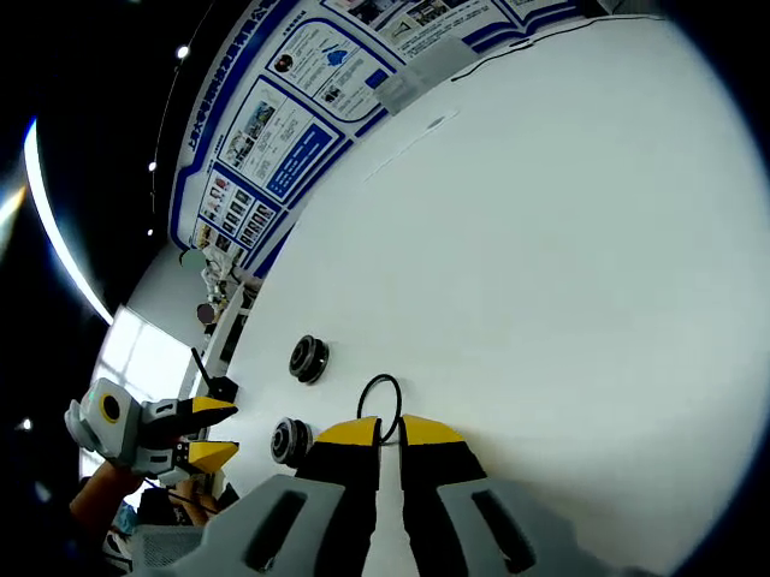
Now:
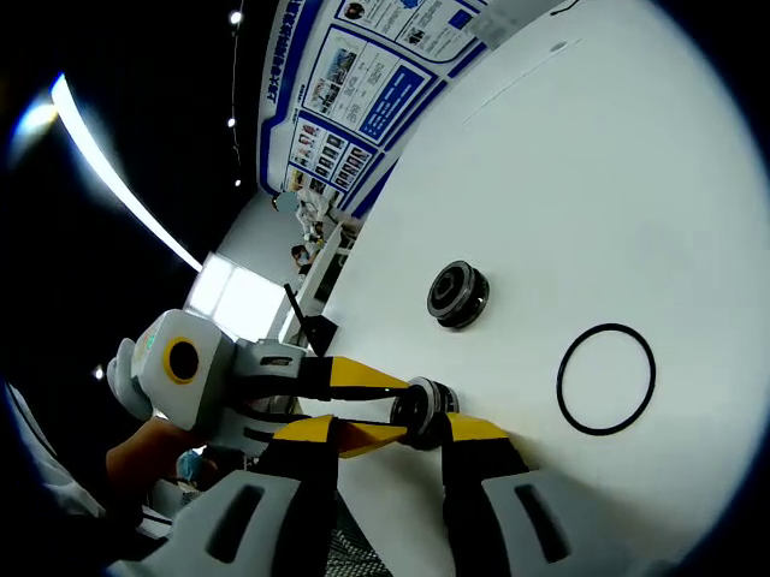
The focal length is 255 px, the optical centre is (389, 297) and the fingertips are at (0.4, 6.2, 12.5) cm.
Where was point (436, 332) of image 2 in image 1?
[295, 386]
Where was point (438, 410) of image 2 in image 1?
[294, 436]
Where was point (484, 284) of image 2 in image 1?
[324, 350]
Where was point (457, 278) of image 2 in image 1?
[305, 347]
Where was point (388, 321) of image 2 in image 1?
[271, 380]
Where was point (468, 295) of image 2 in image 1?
[311, 359]
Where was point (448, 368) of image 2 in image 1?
[303, 410]
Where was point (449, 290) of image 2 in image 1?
[299, 356]
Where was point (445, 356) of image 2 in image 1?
[301, 403]
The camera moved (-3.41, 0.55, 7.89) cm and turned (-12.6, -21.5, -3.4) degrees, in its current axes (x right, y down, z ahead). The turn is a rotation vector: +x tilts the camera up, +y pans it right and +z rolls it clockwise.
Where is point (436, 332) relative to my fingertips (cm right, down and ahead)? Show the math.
In image 1: (295, 386)
Lens distortion: too large to triangulate
Estimated depth ~ 18.4 cm
Right of the camera = (x - centre x) * depth / focal length = (436 - 389) * 18.4 / 255 = 3.4 cm
Down from the camera = (y - centre y) * depth / focal length = (332 - 297) * 18.4 / 255 = 2.5 cm
From the fingertips = (right, down, depth) - fingertips = (3.4, 2.5, 18.4) - (0.4, 6.2, 12.5) = (3.0, -3.7, 5.9) cm
Between the fingers? no
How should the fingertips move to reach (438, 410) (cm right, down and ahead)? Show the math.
In image 1: (294, 436)
Lens distortion: too large to triangulate
Estimated depth ~ 12.2 cm
Right of the camera ~ 2.5 cm
Down from the camera ~ 5.9 cm
From the fingertips = (right, down, depth) - fingertips = (2.5, 5.9, 12.2) - (0.4, 6.2, 12.5) = (2.1, -0.3, -0.3) cm
Between the fingers? maybe
